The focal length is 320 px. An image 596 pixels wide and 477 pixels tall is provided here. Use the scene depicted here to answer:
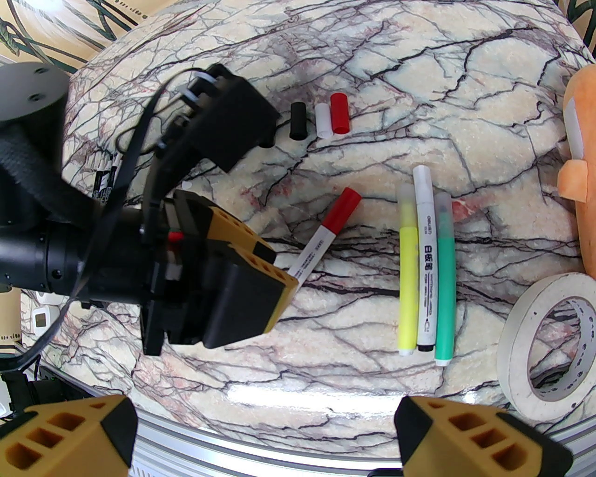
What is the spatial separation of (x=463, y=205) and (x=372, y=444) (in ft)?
0.700

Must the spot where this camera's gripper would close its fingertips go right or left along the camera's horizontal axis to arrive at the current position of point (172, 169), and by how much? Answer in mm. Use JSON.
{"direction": "left", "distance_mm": 48}

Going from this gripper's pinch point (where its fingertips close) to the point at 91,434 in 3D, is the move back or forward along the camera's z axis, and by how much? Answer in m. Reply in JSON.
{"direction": "back", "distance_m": 0.031}

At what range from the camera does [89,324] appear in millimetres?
390

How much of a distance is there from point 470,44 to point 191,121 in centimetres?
30.1

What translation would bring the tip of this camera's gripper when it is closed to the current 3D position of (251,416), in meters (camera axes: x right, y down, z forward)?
(-0.019, 0.118, 0.174)

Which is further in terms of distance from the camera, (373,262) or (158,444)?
(158,444)

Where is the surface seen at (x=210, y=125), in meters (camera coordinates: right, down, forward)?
(-0.027, -0.054, 0.137)

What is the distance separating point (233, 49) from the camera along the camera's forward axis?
35.0 centimetres

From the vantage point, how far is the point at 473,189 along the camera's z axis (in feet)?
0.696

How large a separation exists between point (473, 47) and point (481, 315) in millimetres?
266

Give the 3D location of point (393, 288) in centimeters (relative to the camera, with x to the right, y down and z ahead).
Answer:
(9.8, 3.7, 23.2)

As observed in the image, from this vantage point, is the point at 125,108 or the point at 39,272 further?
the point at 125,108

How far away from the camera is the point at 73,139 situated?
0.505 metres

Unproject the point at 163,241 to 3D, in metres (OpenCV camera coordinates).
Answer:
(-0.052, 0.000, 0.148)

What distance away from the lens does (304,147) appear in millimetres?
284

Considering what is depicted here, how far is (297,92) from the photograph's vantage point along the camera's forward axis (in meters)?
0.297

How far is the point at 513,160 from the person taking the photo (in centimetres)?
19.6

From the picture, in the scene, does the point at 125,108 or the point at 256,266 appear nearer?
the point at 256,266

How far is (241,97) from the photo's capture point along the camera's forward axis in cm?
13.5

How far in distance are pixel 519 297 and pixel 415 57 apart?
24.4cm

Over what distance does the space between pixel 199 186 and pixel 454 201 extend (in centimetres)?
25.4

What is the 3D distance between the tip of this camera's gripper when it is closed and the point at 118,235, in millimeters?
108

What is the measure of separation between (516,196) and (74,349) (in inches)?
23.44

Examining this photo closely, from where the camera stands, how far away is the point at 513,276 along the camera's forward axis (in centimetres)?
18.7

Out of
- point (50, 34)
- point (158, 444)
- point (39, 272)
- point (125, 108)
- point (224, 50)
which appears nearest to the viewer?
point (39, 272)

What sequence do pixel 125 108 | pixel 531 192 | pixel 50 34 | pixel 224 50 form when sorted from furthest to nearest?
pixel 50 34 > pixel 125 108 > pixel 224 50 > pixel 531 192
